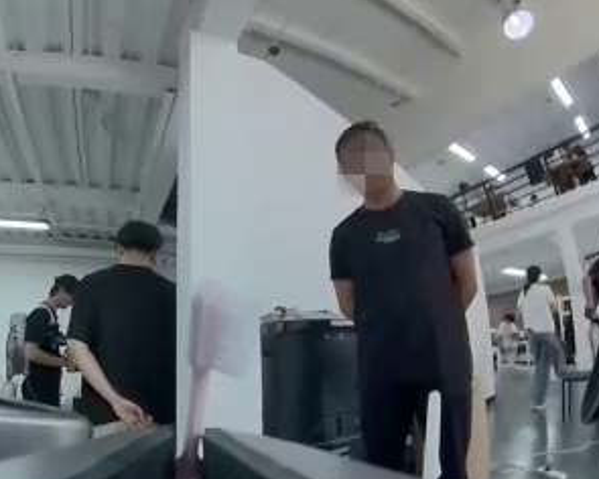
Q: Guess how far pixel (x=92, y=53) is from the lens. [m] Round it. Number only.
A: 1.42
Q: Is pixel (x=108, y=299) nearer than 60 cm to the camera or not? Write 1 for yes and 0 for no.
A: 0
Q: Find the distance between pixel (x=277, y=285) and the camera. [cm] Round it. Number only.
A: 197
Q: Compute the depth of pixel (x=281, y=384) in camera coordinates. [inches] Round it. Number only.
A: 49
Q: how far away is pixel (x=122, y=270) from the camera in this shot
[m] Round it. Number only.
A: 1.13
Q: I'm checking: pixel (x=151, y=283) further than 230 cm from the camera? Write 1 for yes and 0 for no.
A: 0
